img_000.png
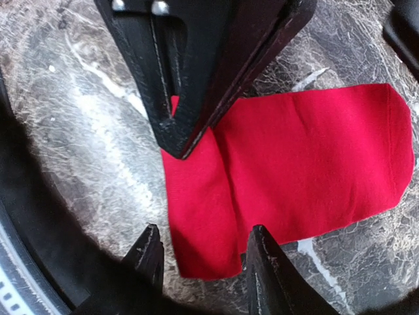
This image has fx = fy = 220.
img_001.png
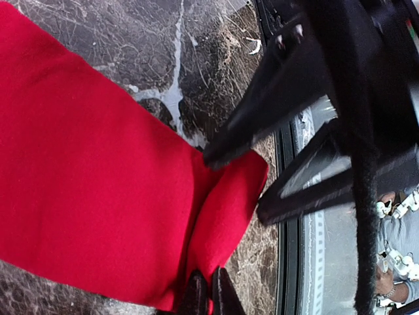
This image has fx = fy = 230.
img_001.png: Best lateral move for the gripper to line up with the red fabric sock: left.
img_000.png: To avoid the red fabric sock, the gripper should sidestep left.
